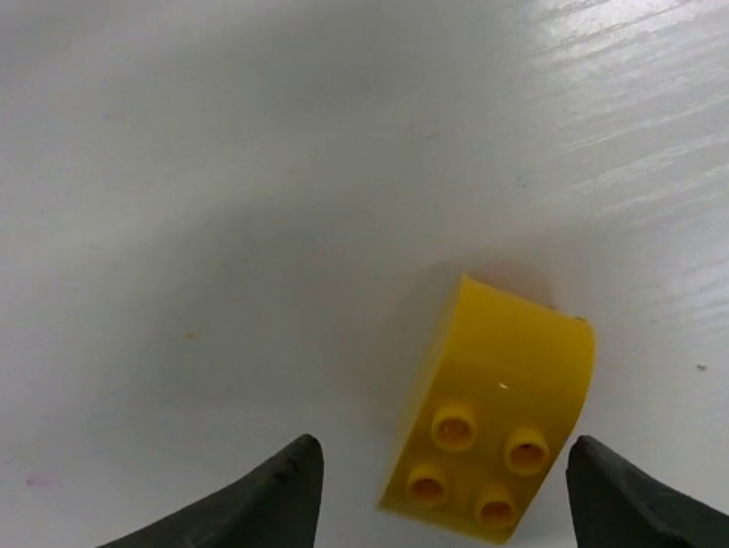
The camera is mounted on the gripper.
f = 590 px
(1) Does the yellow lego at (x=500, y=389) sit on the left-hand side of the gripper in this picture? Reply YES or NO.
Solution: NO
